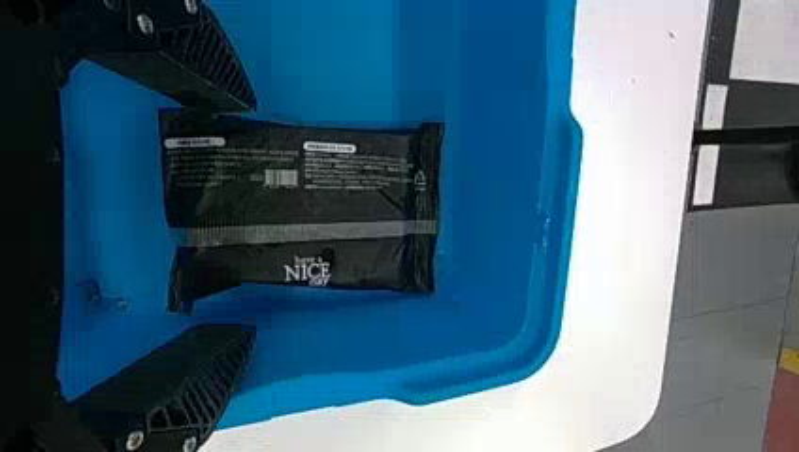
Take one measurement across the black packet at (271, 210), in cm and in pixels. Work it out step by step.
True size ≈ 12.7 cm
Edge pixels: (166, 210), (438, 210)
Size in pixels = 438 − 166 = 272 px
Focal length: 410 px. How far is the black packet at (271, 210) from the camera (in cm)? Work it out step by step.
Depth = focal length × true size / size in pixels = 410 × 12.7 / 272 = 19.1 cm
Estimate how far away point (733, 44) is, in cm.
135.7
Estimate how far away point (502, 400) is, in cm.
28.3
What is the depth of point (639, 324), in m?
0.322
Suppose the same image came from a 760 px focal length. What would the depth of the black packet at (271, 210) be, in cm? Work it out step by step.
Depth = focal length × true size / size in pixels = 760 × 12.7 / 272 = 35.5 cm
